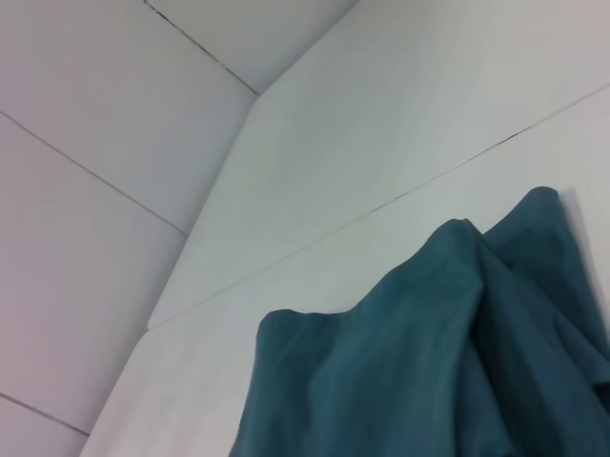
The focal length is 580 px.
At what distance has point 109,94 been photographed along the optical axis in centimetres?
106.6

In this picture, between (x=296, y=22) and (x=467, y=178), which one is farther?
(x=296, y=22)

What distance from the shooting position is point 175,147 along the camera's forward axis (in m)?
1.12

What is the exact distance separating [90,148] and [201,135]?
0.23 m

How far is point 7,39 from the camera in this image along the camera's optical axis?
0.97 meters

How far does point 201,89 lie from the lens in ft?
3.90

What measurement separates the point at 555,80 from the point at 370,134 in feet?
0.83

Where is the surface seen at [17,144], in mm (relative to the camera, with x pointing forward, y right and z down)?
(947, -476, -140)

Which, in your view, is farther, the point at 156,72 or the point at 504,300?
the point at 156,72

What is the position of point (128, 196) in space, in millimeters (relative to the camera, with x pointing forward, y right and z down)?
(1039, -327, -61)

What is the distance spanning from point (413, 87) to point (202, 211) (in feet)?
1.88

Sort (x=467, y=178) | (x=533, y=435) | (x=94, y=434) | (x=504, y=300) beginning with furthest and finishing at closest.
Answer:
(x=94, y=434) > (x=467, y=178) > (x=504, y=300) > (x=533, y=435)

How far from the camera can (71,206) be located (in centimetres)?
97.1

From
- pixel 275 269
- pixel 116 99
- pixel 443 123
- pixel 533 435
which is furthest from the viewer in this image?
pixel 116 99

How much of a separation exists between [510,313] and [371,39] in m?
0.65

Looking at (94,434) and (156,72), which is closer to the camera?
(94,434)

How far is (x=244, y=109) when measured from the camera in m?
1.25

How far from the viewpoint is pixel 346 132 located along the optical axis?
0.72m

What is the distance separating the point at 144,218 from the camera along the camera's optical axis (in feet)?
3.43

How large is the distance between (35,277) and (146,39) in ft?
1.68

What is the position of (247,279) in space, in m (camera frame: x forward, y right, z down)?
(0.700, -0.077, 0.060)

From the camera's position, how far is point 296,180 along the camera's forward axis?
2.514ft

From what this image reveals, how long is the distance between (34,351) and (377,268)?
63.0 cm
